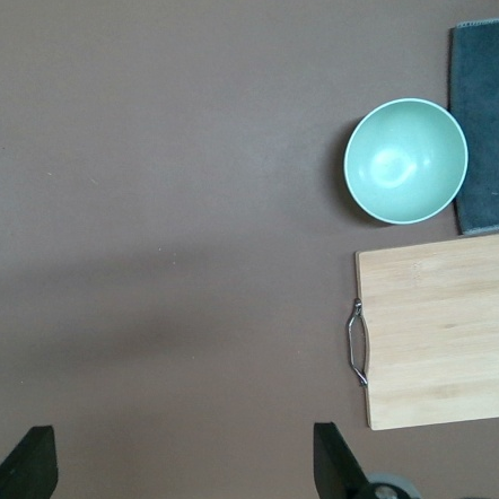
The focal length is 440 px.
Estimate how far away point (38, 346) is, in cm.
57.2
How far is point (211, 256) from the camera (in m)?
0.55
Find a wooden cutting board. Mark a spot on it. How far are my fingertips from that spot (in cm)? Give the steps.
Where the fingertips would meet: at (186, 430), depth ≈ 16.4 cm
Wooden cutting board: at (464, 332), depth ≈ 54.3 cm
Ahead = object depth - fingertip depth = 54.3 - 16.4 = 37.9 cm
Right of the fingertips ≈ 32.3 cm
Down from the fingertips ≈ 1.7 cm
Total distance = sqrt(ahead^2 + right^2 + down^2) = sqrt(37.9^2 + 32.3^2 + 1.7^2) = 49.8 cm
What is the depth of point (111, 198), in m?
0.54
